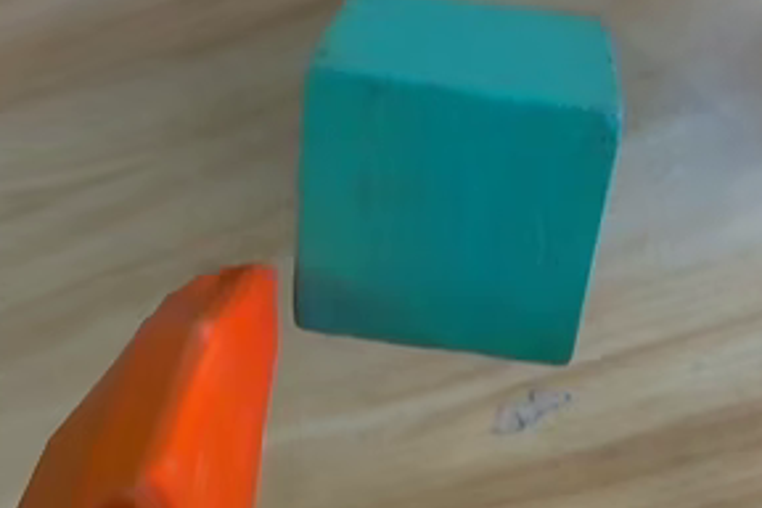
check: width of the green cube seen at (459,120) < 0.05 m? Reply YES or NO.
YES.
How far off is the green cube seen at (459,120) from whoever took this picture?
5.2 in.
